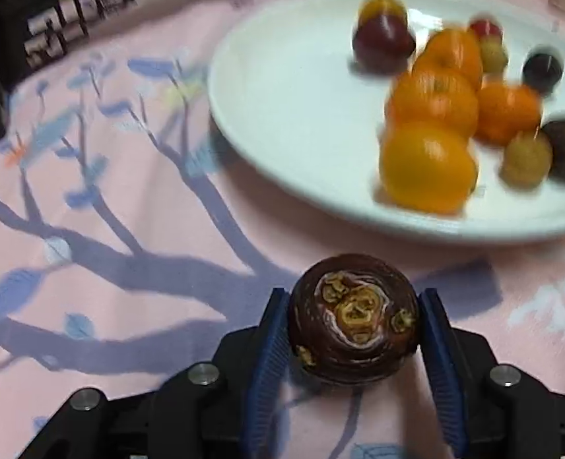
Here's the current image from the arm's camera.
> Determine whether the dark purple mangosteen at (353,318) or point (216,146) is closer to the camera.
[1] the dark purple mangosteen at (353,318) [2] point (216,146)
1
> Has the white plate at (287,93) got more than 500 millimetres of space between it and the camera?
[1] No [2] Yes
1
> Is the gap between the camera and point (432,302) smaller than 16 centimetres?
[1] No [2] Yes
2
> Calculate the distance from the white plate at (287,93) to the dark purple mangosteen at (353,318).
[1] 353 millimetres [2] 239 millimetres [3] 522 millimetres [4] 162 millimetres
4
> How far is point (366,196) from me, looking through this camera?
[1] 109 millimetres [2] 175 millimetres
2
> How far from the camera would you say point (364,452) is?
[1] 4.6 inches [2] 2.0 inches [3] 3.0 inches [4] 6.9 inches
1
